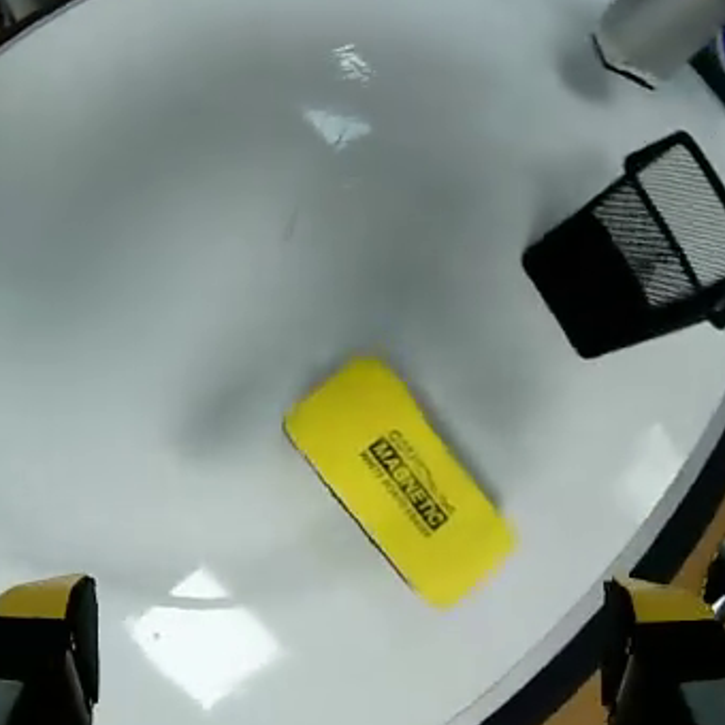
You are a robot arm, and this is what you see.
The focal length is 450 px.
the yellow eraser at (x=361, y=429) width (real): 1.8 in
